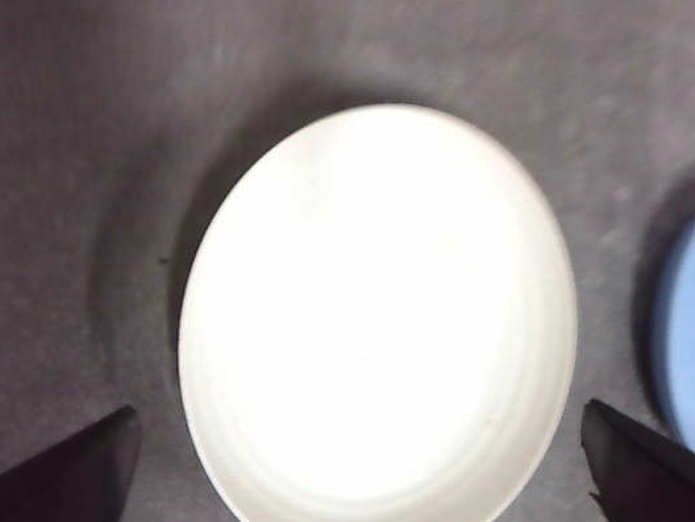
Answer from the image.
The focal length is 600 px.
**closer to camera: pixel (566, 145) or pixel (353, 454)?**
pixel (353, 454)

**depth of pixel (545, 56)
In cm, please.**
33.5

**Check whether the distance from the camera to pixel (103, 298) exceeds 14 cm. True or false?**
True.

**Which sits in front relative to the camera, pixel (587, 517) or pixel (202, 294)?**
pixel (202, 294)

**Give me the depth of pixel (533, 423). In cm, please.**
30.8

